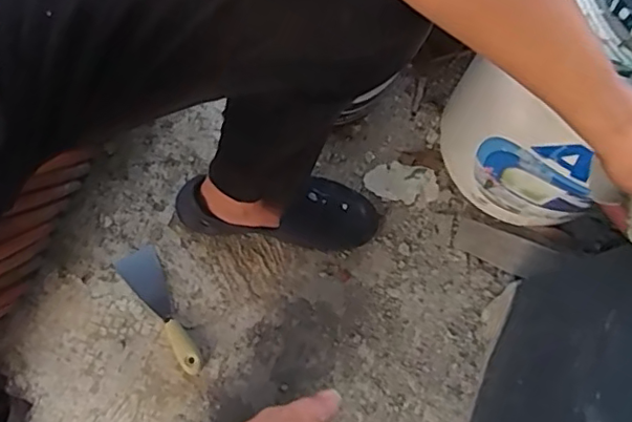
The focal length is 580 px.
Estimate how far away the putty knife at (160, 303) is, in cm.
84.9
